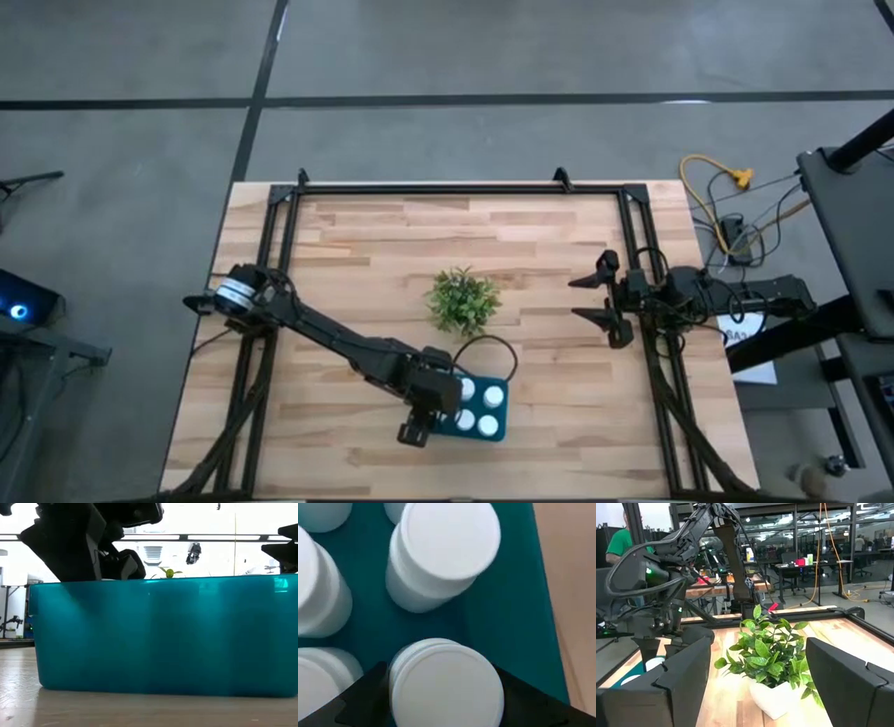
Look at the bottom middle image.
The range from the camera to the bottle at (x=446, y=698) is 8 centimeters.
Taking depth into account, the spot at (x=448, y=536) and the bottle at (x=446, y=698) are 5 centimeters apart.
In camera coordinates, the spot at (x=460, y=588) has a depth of 10 centimeters.
